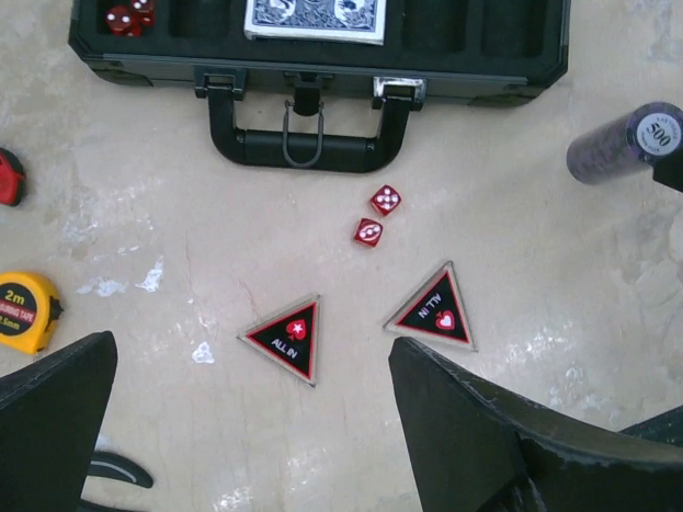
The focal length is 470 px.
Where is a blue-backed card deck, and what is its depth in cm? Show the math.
Position in the image: (342, 21)
Edge pixels: (245, 22), (384, 22)
Size in the image = 384 - 245 = 139 px
True size ≈ 9.1 cm
Depth = focal length × true size / size in the image = 470 × 9.1 / 139 = 30.8 cm
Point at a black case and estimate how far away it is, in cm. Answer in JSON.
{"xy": [471, 52], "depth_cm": 30.9}
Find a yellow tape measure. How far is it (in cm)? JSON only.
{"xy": [15, 315], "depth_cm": 35.3}
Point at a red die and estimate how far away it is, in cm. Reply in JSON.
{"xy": [387, 197], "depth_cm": 34.5}
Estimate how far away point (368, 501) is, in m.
0.359
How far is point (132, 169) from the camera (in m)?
0.372
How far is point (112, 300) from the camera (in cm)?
37.0
